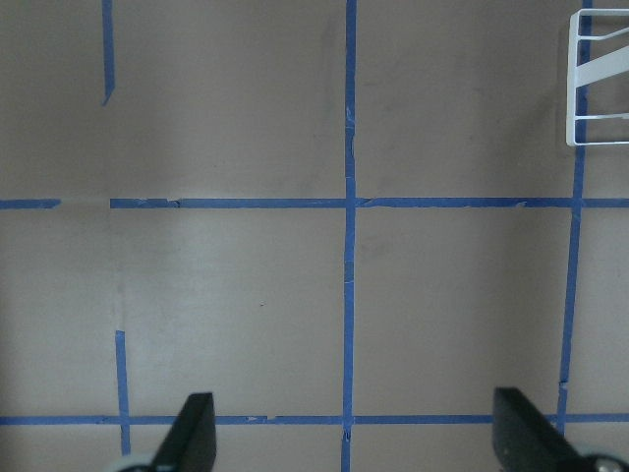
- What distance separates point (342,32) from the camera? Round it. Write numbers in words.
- eighteen inches
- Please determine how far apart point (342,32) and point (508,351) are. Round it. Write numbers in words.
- fifteen inches
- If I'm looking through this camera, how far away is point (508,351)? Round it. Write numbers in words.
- twenty inches
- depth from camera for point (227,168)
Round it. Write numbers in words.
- nineteen inches
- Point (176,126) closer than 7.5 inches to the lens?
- no
